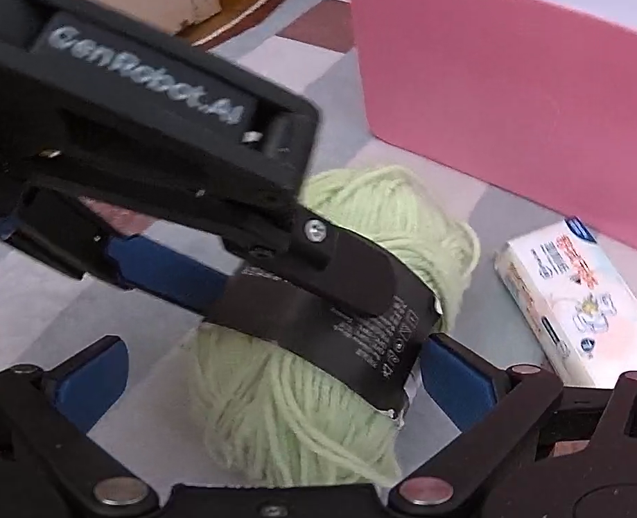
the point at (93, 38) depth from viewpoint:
6.8 cm
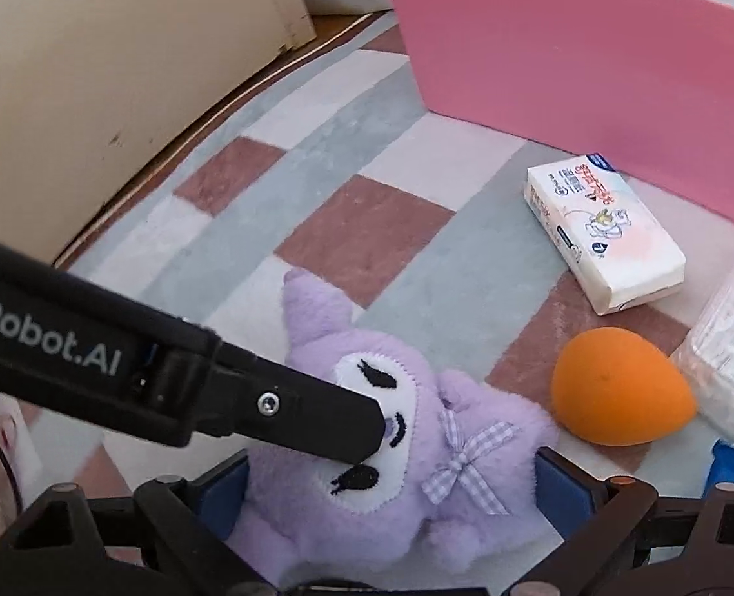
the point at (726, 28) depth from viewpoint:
12.2 cm
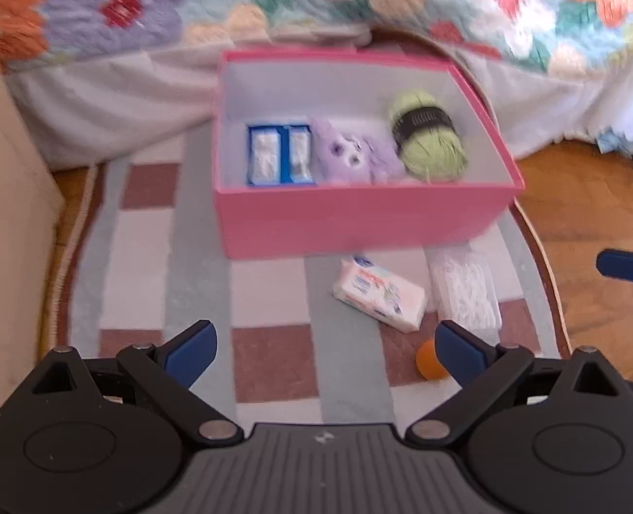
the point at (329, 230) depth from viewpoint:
32.1 cm
